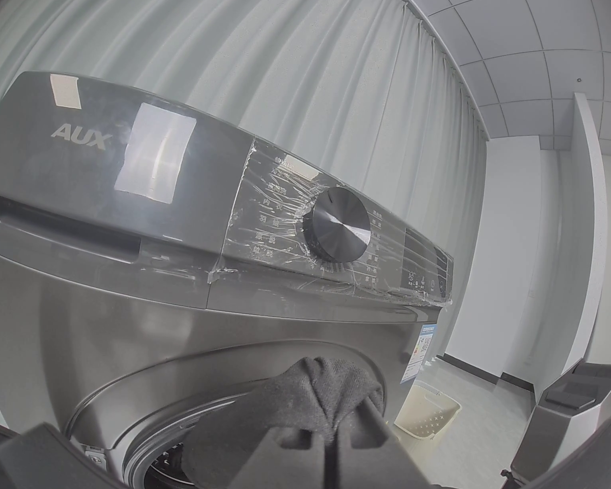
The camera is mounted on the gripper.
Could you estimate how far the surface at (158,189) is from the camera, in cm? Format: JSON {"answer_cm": 10.3}
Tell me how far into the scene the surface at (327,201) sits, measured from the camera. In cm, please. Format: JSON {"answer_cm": 15.4}
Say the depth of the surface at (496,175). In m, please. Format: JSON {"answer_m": 1.788}
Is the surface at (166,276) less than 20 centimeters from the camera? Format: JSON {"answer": true}
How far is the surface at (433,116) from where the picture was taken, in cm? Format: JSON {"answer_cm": 118.6}
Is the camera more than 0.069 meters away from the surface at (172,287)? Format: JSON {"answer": true}
